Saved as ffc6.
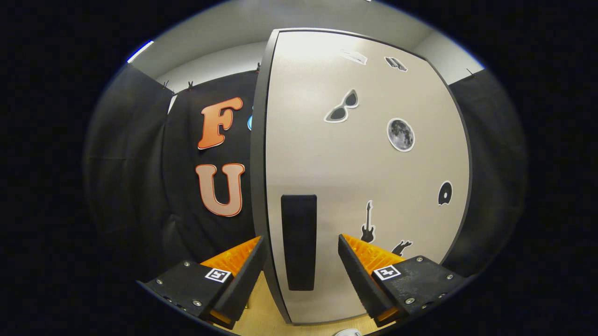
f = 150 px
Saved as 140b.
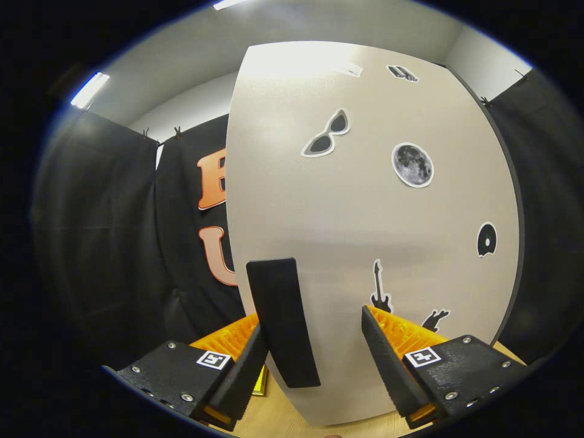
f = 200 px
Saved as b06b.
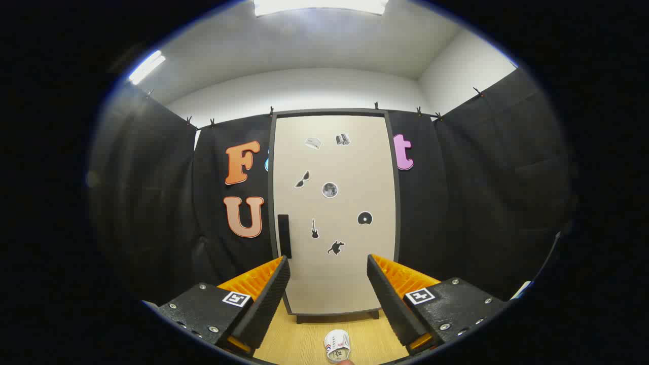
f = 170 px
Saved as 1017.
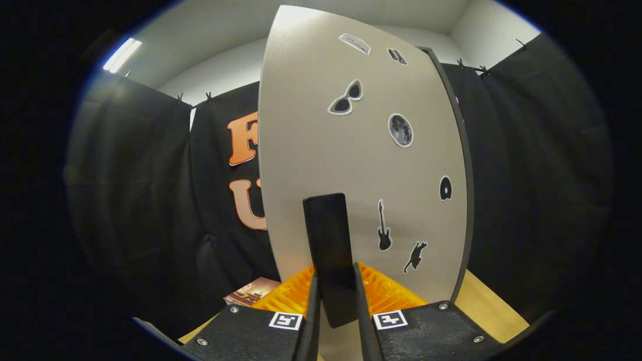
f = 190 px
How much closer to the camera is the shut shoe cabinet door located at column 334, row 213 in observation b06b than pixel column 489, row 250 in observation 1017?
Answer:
22.4 centimeters.
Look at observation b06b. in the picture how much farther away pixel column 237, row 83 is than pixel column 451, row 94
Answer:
Approximately 28.3 centimeters.
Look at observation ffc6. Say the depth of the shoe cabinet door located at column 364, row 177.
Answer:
Approximately 15.7 centimeters.
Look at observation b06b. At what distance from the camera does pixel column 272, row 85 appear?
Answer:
Approximately 147.0 centimeters.
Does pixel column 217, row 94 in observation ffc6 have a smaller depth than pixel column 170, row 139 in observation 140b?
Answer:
Yes.
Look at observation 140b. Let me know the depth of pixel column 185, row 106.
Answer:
Approximately 124.7 centimeters.
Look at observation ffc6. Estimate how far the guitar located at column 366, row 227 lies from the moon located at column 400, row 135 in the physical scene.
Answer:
Approximately 13.5 centimeters.
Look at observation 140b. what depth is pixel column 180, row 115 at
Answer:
Approximately 119.4 centimeters.
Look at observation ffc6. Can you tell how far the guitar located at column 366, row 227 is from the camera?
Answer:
Approximately 15.7 centimeters.
